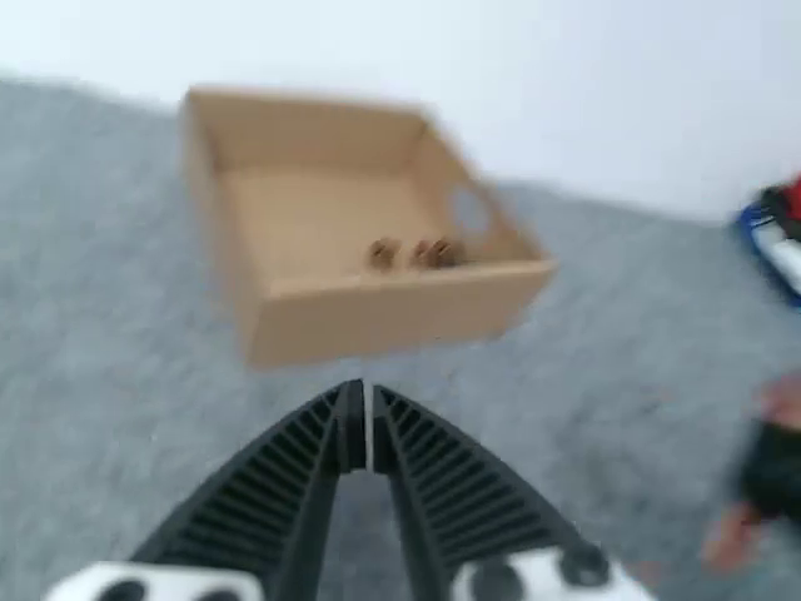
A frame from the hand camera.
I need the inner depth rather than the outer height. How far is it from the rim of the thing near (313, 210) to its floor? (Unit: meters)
0.06
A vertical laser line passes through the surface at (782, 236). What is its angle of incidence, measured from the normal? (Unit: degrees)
72
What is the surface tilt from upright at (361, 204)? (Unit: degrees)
90
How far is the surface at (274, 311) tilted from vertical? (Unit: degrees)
3
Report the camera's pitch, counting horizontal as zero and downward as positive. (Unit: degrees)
41
